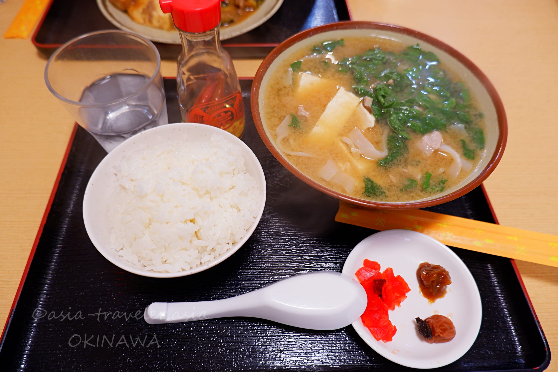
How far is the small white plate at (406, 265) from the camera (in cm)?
28.5
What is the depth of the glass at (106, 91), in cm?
32.1
